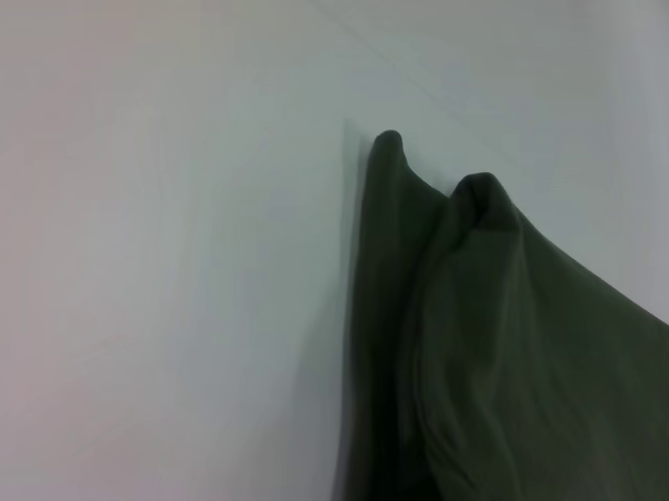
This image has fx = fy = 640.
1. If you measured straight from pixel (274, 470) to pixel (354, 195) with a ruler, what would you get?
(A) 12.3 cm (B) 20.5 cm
A
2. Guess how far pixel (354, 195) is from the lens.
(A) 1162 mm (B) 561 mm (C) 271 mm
C
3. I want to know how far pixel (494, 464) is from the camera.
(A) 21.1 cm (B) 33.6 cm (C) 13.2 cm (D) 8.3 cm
A
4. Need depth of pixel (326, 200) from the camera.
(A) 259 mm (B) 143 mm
A
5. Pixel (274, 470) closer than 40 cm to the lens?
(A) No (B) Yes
B
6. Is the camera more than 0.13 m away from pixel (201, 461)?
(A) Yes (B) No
A
